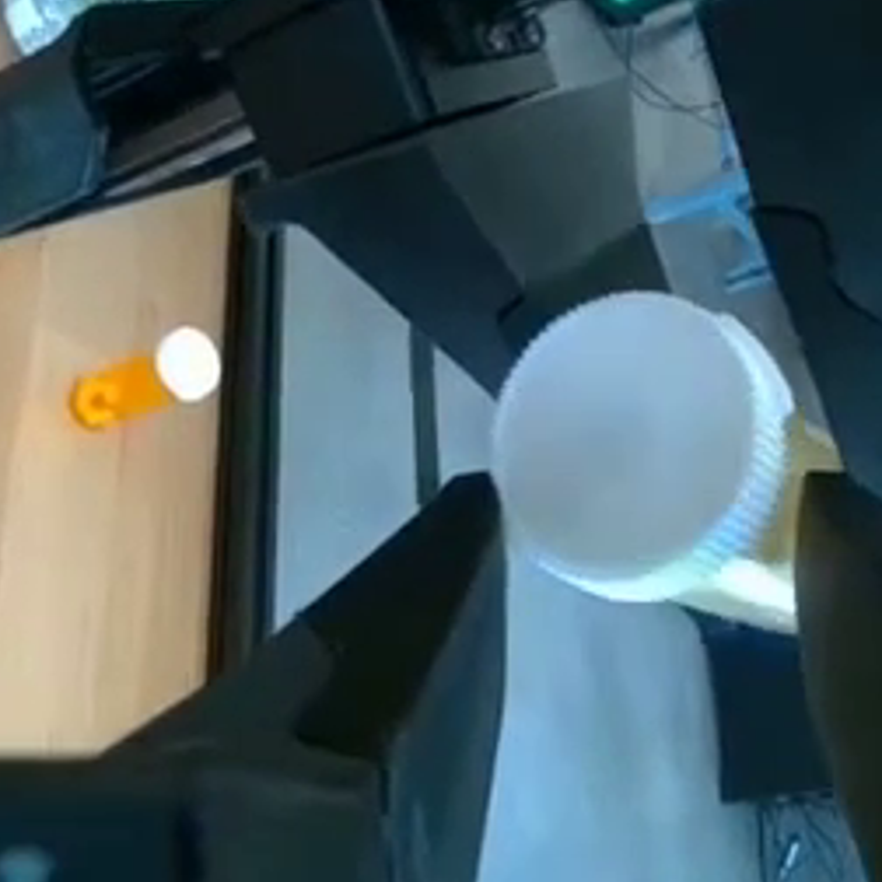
Along the viewing direction, how far away is the white cap at (645, 390)?
[A] 17.8 centimetres
[B] 10.3 centimetres
[B]
1 centimetre of clearance, enough for the white cap at (645, 390)?
[A] Yes
[B] No
[B]
